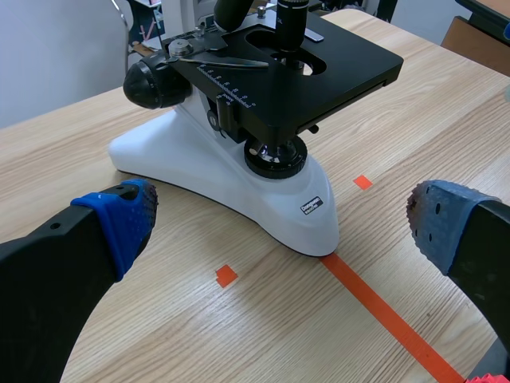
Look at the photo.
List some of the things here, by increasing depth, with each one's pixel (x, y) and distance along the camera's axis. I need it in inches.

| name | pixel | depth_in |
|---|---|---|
| orange tape strip | [422, 352] | 11.2 |
| orange tape strip | [225, 275] | 12.8 |
| orange square sticker | [362, 182] | 16.1 |

